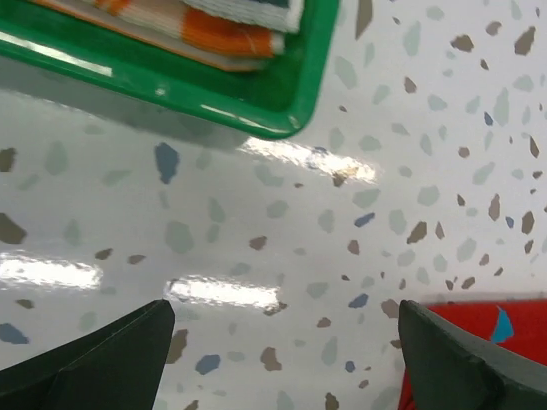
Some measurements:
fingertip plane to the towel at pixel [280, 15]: 10.3 centimeters
